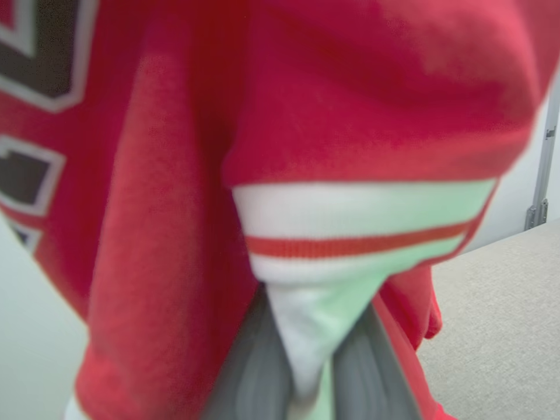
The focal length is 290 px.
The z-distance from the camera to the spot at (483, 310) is 15.4 inches.
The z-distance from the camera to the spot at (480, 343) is 13.6 inches.
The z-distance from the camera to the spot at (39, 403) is 25.6 inches.
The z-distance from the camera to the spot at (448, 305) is 16.5 inches.
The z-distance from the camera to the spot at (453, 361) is 13.1 inches.
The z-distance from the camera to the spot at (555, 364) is 11.5 inches.
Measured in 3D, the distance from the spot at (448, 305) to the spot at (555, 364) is 5.8 inches.
